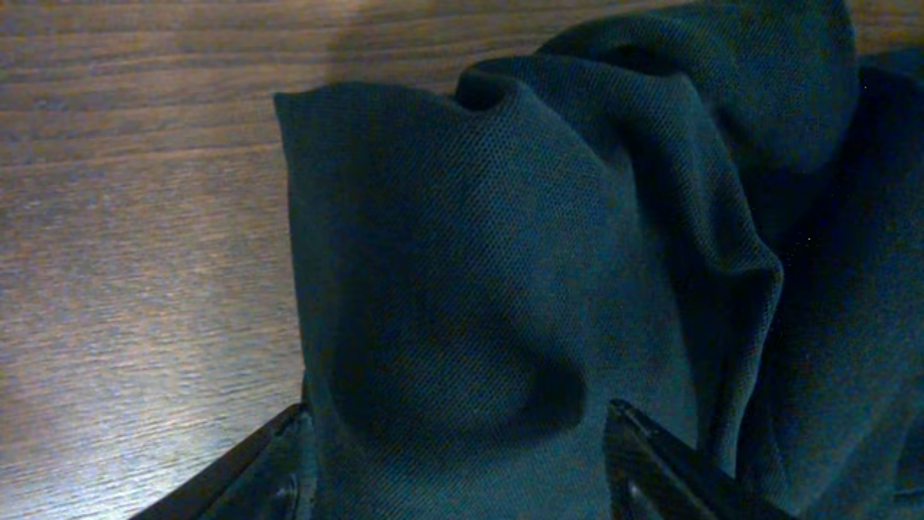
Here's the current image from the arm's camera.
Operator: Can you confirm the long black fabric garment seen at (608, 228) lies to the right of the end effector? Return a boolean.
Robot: True
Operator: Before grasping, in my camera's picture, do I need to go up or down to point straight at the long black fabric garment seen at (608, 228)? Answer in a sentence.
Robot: In the camera picture, the jaws need to travel toward the long black fabric garment seen at (608, 228) by going up.
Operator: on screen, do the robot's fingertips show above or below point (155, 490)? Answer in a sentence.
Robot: In the image, the robot's fingertips are above point (155, 490).
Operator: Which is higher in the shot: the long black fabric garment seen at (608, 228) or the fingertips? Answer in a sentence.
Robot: The long black fabric garment seen at (608, 228) is higher in the shot.
